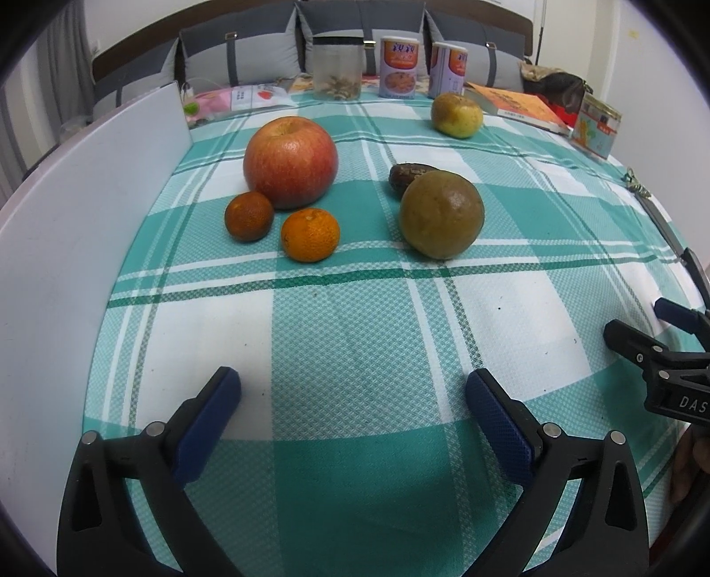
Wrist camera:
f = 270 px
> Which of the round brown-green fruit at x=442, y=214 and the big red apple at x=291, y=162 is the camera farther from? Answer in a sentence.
Between the round brown-green fruit at x=442, y=214 and the big red apple at x=291, y=162, the one lying at greater depth is the big red apple.
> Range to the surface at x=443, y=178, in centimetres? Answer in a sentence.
Along the camera's viewing axis, the surface at x=443, y=178 is 12.9 centimetres out.
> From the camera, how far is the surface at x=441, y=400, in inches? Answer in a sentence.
The range from the camera to the surface at x=441, y=400 is 4.1 inches.
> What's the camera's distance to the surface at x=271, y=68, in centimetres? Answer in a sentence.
Looking through the camera, the surface at x=271, y=68 is about 82.3 centimetres away.
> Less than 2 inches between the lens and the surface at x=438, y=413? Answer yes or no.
no
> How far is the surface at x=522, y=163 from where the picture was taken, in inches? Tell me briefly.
The surface at x=522, y=163 is at a depth of 9.6 inches.
